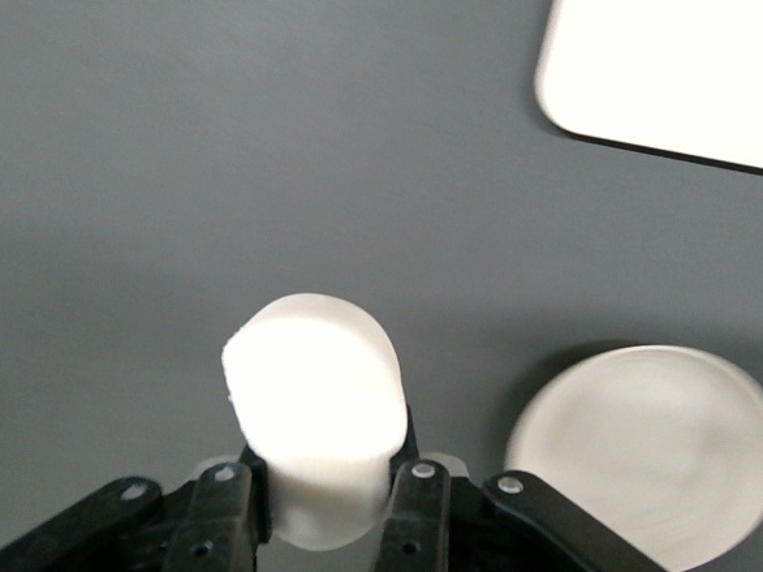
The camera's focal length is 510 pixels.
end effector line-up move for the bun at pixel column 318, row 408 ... 0 cm to the left / 3 cm up
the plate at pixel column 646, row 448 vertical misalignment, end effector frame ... 11 cm down
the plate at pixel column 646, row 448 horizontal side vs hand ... right
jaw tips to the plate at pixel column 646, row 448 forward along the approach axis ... 23 cm
